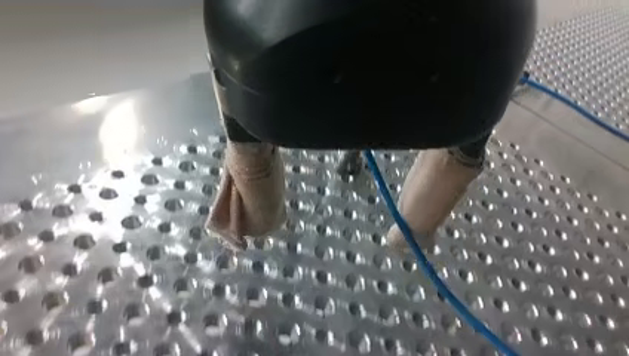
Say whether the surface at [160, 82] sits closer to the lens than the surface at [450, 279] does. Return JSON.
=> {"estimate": false}
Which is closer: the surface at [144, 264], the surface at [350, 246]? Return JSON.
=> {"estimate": "surface at [144, 264]"}
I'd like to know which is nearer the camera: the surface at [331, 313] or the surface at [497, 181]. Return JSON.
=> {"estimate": "surface at [331, 313]"}
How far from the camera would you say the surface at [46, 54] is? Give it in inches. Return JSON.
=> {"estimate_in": 10.9}
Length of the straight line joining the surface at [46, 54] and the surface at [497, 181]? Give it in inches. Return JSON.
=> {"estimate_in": 11.5}
